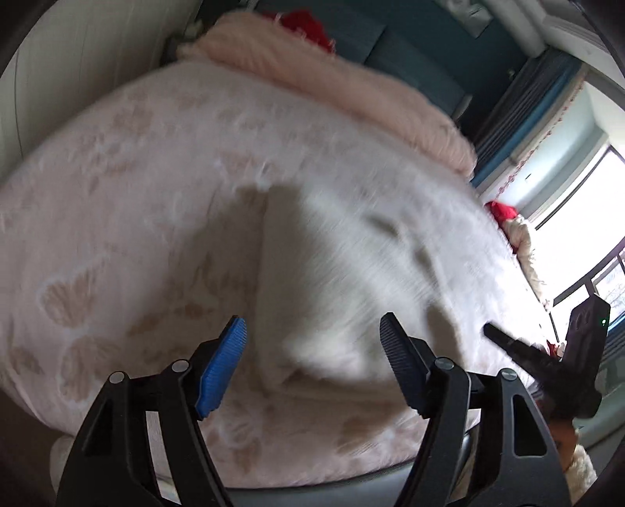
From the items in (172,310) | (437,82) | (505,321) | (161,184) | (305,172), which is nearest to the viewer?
(172,310)

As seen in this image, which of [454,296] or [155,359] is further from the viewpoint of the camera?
[454,296]

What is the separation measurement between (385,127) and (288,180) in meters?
0.777

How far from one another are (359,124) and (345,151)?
339mm

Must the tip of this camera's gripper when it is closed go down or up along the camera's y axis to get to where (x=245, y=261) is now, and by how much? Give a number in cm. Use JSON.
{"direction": "up", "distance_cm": 2.9}

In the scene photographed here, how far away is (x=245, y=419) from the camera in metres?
0.157

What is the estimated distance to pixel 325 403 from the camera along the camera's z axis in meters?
0.195

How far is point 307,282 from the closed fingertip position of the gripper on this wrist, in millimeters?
64

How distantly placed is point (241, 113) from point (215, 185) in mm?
266

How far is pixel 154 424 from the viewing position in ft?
0.380

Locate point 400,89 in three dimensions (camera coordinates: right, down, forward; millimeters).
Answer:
(472, -885, 988)

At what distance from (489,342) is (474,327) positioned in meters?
0.070

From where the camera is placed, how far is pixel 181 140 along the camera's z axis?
30.5 cm

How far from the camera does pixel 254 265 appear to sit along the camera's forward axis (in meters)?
0.250

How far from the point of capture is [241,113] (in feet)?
1.448

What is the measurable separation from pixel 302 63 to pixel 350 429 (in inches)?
38.88

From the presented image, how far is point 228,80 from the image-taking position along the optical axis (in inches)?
21.61

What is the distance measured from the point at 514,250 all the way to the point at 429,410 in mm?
1881

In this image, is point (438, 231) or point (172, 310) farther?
point (438, 231)

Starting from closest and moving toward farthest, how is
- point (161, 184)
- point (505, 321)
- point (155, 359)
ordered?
point (155, 359) < point (161, 184) < point (505, 321)

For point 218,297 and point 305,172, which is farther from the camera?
point 305,172

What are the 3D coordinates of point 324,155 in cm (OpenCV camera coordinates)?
(2.6, -21.8, 48.6)

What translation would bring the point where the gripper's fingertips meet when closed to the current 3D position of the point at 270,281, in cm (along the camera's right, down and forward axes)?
(-3.5, -1.3, 7.2)

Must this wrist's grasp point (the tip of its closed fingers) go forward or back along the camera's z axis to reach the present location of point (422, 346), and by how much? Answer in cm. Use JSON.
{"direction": "back", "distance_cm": 4.4}

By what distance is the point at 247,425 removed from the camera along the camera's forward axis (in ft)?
0.509

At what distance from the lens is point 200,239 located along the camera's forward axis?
0.235m

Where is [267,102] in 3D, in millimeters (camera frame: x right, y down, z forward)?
(-120, -413, 543)
